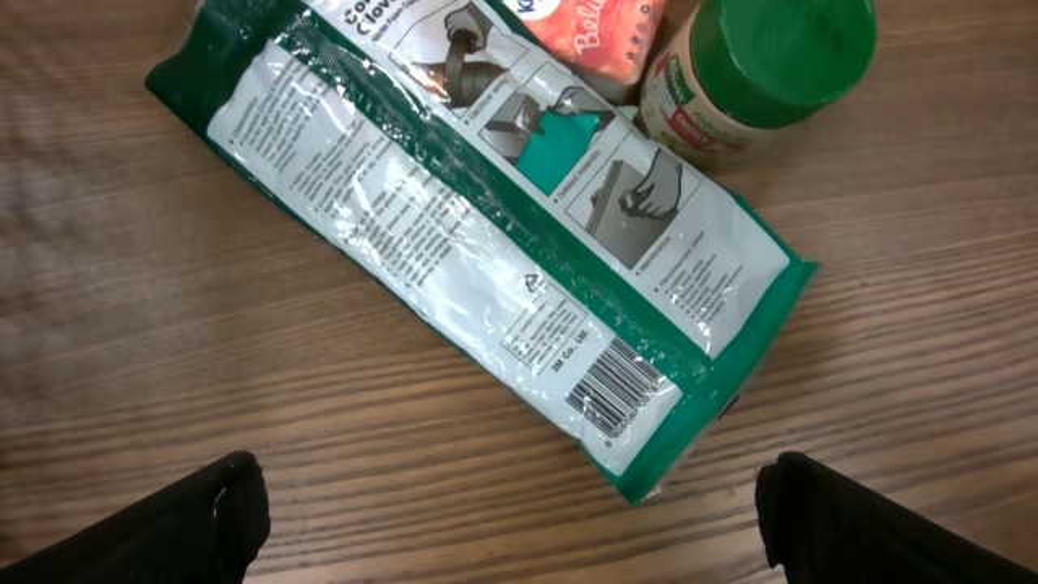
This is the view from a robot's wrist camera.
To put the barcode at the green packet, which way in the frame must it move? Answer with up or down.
up
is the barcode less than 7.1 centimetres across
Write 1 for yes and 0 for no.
1
